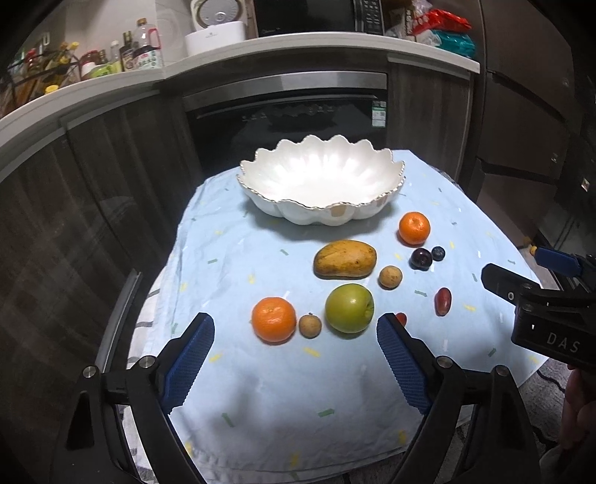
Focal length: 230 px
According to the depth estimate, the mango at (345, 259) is 252 mm from the camera.
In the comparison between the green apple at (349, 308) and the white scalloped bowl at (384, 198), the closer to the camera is the green apple.
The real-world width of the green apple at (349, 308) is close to 47 mm.
